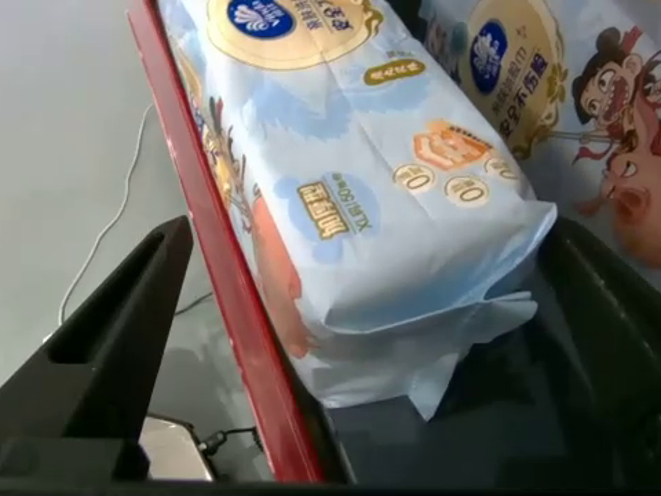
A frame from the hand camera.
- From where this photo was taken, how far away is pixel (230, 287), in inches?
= 9.1
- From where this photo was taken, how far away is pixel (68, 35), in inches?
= 59.4
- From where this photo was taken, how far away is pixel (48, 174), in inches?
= 51.6
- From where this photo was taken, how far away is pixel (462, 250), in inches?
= 4.2
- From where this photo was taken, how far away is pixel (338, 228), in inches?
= 4.3
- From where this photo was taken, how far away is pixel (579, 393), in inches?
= 7.4
